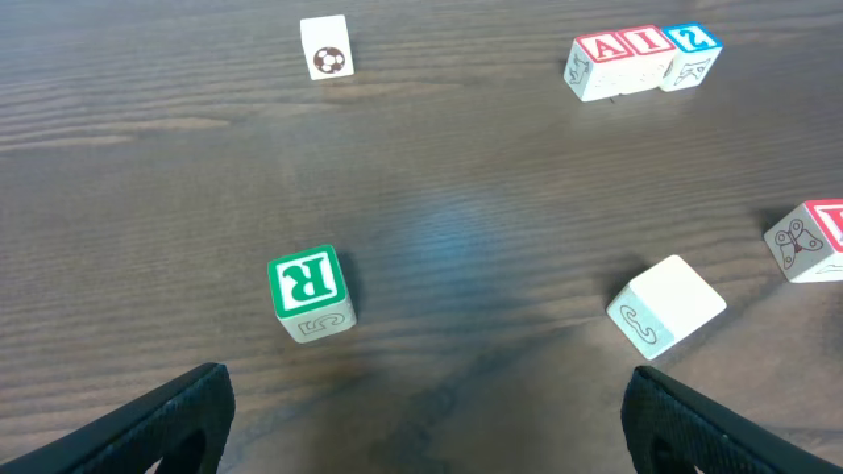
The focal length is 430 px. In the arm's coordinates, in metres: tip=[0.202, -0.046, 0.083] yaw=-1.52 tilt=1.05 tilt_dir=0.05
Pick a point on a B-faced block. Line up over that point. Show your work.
B-faced block: at (601, 57)
Spot straight below the gripper: (422, 450)
Offset right in the picture ≈ 0.111 m
Offset up in the picture ≈ 0.220 m
Picture right, in the arm's axes = (cos(yaw), sin(yaw)) = (cos(-1.52), sin(-1.52)) = (0.051, -0.999)
Picture up, in the arm's axes = (-sin(yaw), cos(yaw)) = (0.999, 0.051)
Move = offset right * picture right + offset up * picture up = 0.111 * (0.051, -0.999) + 0.220 * (0.999, 0.051) = (0.225, -0.100) m
Target = tip + move = (0.202, -0.046) + (0.225, -0.100) = (0.427, -0.146) m
Length of the move = sqrt(0.225^2 + (-0.100)^2) = 0.246 m
Lined up before moving (within 0.02 m)? 0.246 >= 0.02, so no
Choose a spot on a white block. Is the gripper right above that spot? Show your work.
White block: at (326, 45)
Spot straight below the gripper: (422, 450)
Offset right in the picture ≈ -0.065 m
Offset up in the picture ≈ 0.238 m
Picture right, in the arm's axes = (cos(yaw), sin(yaw)) = (cos(-1.52), sin(-1.52)) = (0.051, -0.999)
Picture up, in the arm's axes = (-sin(yaw), cos(yaw)) = (0.999, 0.051)
Move = offset right * picture right + offset up * picture up = -0.065 * (0.051, -0.999) + 0.238 * (0.999, 0.051) = (0.234, 0.077) m
Target = tip + move = (0.202, -0.046) + (0.234, 0.077) = (0.436, 0.031) m
Length of the move = sqrt(0.234^2 + 0.077^2) = 0.246 m
Lined up (within 0.02 m)? 0.246 >= 0.02, so no
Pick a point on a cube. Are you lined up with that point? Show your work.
Cube: at (804, 238)
Spot straight below the gripper: (422, 450)
Offset right in the picture ≈ 0.185 m
Offset up in the picture ≈ 0.090 m
Picture right, in the arm's axes = (cos(yaw), sin(yaw)) = (cos(-1.52), sin(-1.52)) = (0.051, -0.999)
Picture up, in the arm's axes = (-sin(yaw), cos(yaw)) = (0.999, 0.051)
Move = offset right * picture right + offset up * picture up = 0.185 * (0.051, -0.999) + 0.090 * (0.999, 0.051) = (0.099, -0.180) m
Target = tip + move = (0.202, -0.046) + (0.099, -0.180) = (0.301, -0.226) m
Length of the move = sqrt(0.099^2 + (-0.180)^2) = 0.205 m
Lined up (within 0.02 m)? 0.205 >= 0.02, so no
